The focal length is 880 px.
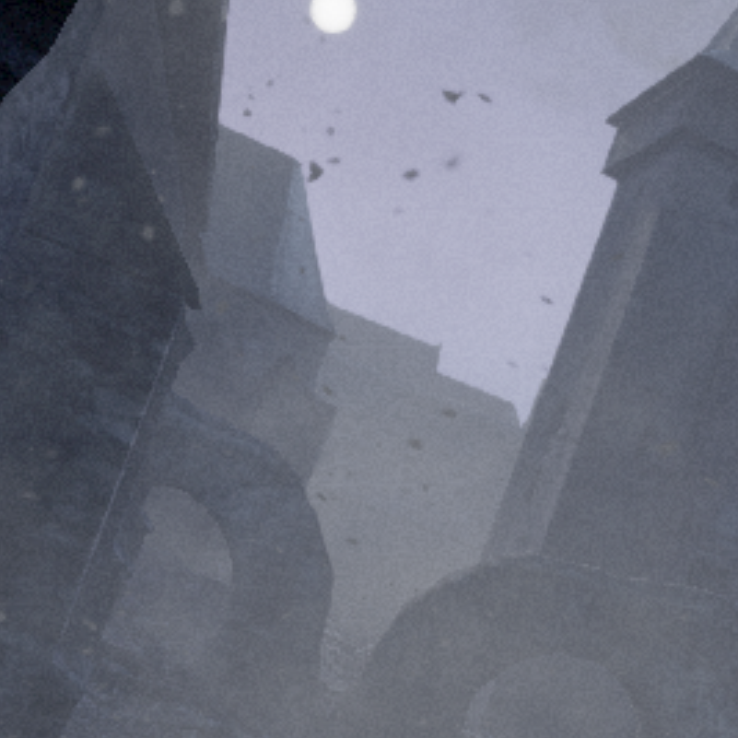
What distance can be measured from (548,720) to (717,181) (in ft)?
40.4

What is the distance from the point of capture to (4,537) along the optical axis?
236 inches

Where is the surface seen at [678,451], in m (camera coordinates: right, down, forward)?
(6.75, 1.82, 19.32)

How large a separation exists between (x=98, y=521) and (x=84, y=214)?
2.13 m

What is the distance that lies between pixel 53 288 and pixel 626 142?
19251mm

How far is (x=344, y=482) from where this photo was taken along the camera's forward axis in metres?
38.7

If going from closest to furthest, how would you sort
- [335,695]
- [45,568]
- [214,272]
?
[45,568], [335,695], [214,272]

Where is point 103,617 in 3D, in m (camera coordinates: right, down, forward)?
(-3.06, 2.88, 10.19)

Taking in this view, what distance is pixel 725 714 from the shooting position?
40.8 feet

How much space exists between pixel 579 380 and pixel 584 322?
1.82m

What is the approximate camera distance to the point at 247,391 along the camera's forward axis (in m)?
22.4

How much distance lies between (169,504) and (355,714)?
39.0ft

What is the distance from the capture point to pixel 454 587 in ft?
39.9

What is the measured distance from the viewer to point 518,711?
18297 mm

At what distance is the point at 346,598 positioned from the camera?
29488mm

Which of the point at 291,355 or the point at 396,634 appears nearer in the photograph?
the point at 396,634

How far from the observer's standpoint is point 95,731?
34.8 ft

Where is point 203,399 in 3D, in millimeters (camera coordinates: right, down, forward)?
(-4429, 824, 23608)

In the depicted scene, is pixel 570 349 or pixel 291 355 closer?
pixel 570 349

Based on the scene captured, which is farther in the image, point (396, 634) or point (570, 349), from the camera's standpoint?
point (570, 349)

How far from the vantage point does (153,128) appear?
29.9 ft

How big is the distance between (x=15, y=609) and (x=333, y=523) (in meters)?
32.5

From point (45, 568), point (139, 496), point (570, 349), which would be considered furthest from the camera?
point (570, 349)
